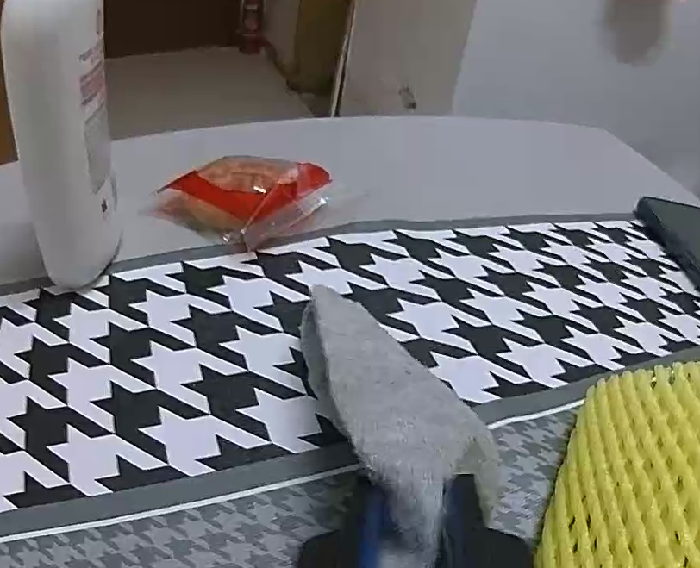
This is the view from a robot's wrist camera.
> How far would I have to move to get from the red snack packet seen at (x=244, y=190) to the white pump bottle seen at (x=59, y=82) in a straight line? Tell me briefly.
Just about 0.111 meters.
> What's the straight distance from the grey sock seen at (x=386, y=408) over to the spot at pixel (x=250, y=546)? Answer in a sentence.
I get 0.062 meters.
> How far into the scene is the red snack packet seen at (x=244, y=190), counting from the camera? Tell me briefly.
0.260 meters from the camera.
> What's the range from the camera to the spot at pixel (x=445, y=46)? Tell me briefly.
Somewhere near 1.267 meters.
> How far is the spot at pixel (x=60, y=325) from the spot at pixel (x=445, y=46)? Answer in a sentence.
The distance is about 1.286 meters.
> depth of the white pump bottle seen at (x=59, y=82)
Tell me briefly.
0.171 meters, roughly.
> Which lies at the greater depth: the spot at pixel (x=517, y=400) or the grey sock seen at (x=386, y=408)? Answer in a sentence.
My answer is the spot at pixel (x=517, y=400).
